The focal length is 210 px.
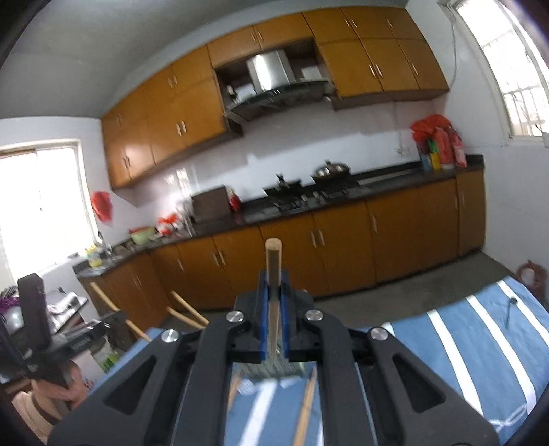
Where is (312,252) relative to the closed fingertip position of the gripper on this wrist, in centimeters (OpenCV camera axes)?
(27.2, 16.5, 134.0)

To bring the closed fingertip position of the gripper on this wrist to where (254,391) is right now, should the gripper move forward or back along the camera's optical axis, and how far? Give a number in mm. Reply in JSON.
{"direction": "forward", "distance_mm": 207}

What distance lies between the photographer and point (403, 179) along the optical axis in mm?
1418

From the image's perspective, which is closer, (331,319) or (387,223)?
(331,319)

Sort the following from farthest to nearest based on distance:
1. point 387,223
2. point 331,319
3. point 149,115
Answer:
point 149,115
point 387,223
point 331,319

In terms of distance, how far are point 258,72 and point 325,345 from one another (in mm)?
1900

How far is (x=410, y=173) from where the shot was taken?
59.83 inches

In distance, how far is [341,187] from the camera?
62.90 inches

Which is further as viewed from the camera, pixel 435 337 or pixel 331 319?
pixel 435 337

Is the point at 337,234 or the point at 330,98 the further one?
the point at 330,98

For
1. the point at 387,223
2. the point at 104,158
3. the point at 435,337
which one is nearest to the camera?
the point at 435,337

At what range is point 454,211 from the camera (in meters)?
1.174

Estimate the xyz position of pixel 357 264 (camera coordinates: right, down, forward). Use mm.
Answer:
(608, 294, 1434)

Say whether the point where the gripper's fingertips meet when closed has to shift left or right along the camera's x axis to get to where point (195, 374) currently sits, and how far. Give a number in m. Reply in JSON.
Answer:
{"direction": "left", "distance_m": 0.024}

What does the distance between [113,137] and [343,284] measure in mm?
2801

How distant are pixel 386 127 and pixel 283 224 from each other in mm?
1359

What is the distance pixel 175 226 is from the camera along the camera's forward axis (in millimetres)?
2164

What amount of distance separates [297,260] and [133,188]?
2.296 meters

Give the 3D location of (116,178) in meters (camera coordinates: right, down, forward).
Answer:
(-1.794, -0.514, 1.882)

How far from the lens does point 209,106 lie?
4.975 feet

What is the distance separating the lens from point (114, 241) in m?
1.889

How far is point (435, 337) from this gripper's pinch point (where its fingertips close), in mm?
453

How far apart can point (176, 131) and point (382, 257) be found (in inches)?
78.53

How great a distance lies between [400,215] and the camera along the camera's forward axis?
1.282 metres

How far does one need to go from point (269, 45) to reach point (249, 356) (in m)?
1.976

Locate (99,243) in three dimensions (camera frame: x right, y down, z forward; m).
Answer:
(-1.811, 0.207, 1.638)

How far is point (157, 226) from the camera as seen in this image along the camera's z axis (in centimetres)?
233.5
